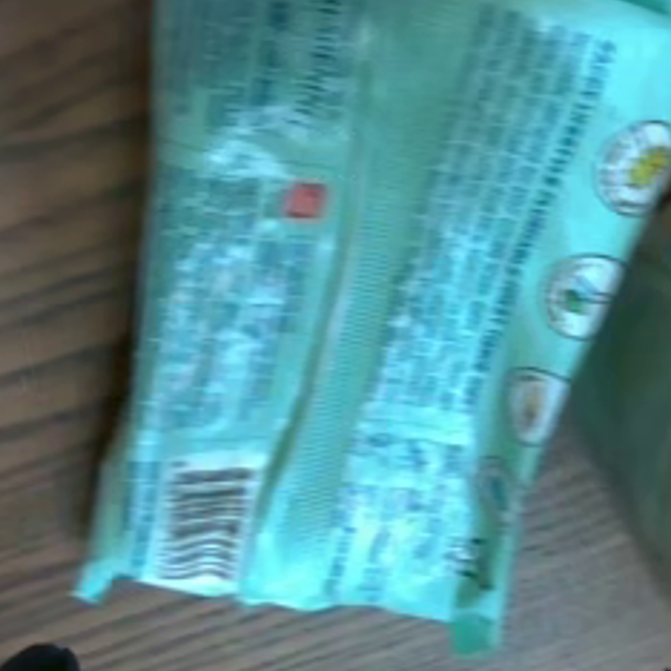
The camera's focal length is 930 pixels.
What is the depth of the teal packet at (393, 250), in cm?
12.7
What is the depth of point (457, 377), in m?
0.141
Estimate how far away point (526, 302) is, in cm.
13.2
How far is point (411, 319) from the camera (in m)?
0.134
